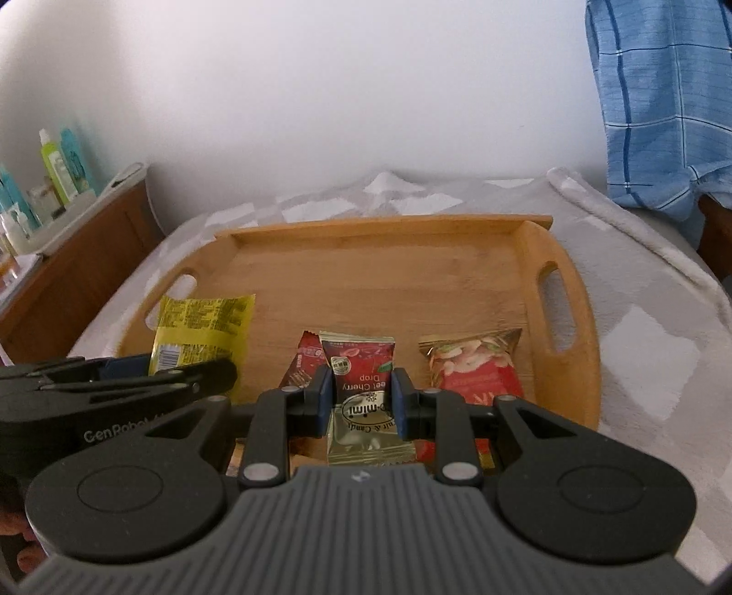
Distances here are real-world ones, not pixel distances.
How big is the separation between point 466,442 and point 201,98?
2.074 feet

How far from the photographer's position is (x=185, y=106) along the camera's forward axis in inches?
19.34

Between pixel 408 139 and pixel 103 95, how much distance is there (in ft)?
2.10

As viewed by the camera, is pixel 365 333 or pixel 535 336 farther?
pixel 365 333

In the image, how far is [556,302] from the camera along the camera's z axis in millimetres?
226

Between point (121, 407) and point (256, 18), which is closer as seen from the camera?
point (121, 407)

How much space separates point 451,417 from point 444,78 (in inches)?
19.11

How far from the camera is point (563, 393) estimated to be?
0.514 ft

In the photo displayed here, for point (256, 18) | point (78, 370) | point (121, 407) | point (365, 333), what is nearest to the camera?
point (121, 407)

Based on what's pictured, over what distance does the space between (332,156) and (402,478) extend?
0.54 meters

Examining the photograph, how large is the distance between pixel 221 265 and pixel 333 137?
28.7 centimetres

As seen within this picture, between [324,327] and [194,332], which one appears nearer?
[194,332]

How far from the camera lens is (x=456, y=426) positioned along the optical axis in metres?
0.07

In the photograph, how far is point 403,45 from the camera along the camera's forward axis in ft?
1.28

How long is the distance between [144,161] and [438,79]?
1.932ft

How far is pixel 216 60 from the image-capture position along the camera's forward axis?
43.3cm

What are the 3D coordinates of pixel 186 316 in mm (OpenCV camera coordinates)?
(-111, 16, 196)

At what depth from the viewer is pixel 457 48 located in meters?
0.38

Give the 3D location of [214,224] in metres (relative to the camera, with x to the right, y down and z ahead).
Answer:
(-0.234, -0.106, 0.500)

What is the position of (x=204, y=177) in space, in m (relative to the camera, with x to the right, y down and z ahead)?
(-0.304, -0.220, 0.585)

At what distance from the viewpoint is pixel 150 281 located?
1.344 ft

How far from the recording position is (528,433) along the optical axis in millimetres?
66

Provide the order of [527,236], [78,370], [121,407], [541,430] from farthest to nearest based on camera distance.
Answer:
1. [527,236]
2. [78,370]
3. [121,407]
4. [541,430]
